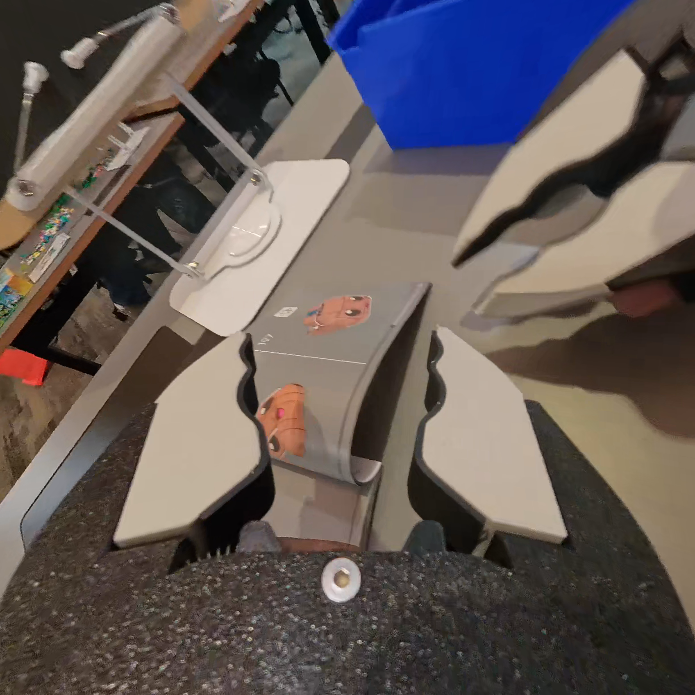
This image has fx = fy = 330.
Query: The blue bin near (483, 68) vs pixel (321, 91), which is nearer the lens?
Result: blue bin near (483, 68)
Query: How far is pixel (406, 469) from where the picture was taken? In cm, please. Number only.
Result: 18.9
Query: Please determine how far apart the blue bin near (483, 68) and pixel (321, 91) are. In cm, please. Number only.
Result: 32.4
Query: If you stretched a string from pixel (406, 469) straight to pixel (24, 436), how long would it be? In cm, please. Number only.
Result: 314.9
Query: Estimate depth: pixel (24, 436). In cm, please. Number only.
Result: 227.4
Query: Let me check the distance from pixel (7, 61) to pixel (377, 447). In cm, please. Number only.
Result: 38.2
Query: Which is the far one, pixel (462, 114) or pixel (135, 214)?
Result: pixel (135, 214)
